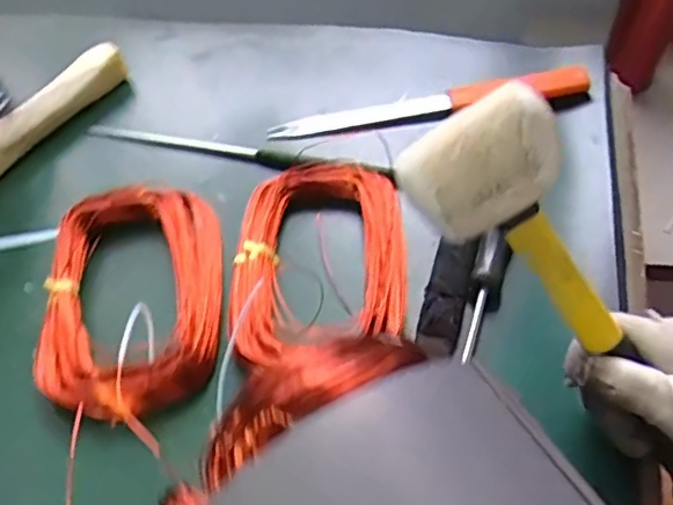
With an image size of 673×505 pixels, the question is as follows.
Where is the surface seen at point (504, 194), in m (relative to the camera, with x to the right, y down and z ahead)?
(0.070, -0.024, 0.273)

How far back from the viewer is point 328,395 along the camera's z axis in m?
0.209

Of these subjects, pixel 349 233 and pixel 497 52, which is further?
pixel 497 52

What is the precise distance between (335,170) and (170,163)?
0.157 m

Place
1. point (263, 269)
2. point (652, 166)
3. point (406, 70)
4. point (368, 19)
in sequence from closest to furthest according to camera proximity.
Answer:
point (263, 269), point (406, 70), point (652, 166), point (368, 19)

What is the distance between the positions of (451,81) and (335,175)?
247 millimetres

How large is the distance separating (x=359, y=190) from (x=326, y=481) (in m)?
0.323

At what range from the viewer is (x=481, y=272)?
1.469 feet

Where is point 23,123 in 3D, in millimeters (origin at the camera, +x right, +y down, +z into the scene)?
(-264, -109, 555)

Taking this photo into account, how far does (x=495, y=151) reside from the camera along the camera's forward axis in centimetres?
26.4

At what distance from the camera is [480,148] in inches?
10.49

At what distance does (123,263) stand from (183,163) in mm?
105

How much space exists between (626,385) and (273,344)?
0.213 metres

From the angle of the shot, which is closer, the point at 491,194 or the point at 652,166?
the point at 491,194

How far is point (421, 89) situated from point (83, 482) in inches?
19.09

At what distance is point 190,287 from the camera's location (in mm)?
456

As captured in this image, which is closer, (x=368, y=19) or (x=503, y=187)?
(x=503, y=187)

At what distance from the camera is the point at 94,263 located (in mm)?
503

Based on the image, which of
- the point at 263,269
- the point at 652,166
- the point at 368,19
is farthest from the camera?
the point at 368,19

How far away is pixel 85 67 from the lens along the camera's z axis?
59.3 centimetres

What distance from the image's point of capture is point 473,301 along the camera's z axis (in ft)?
1.513

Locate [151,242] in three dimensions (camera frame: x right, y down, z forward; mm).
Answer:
(-146, -8, 518)

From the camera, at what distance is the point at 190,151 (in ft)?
1.864
